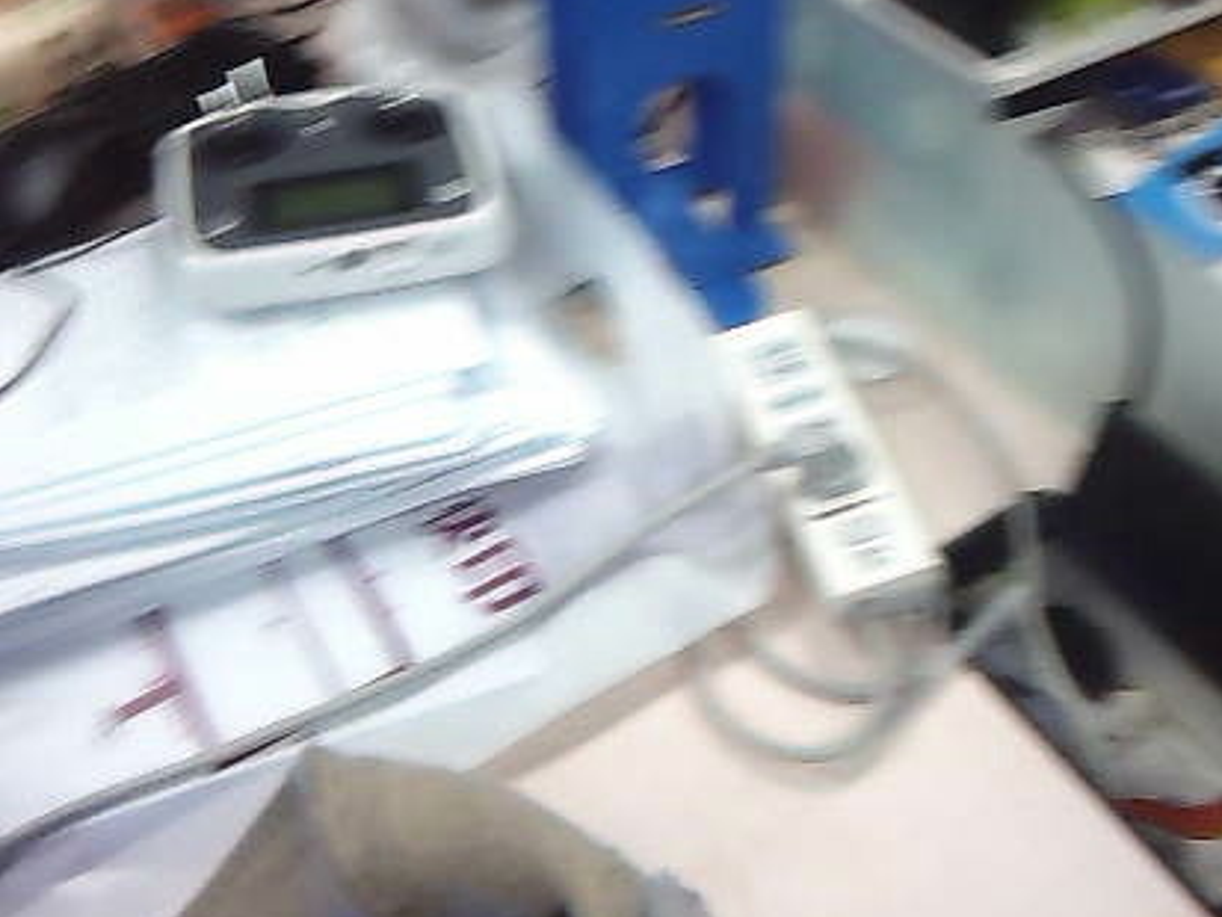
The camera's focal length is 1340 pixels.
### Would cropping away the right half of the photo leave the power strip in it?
no

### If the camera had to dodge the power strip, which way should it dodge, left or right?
left

